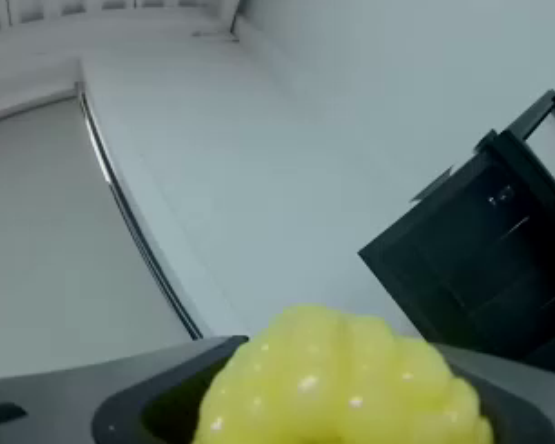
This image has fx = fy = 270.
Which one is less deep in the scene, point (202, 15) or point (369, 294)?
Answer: point (369, 294)
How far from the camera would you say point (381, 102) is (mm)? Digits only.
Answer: 1149
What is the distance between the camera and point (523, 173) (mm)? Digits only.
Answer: 355
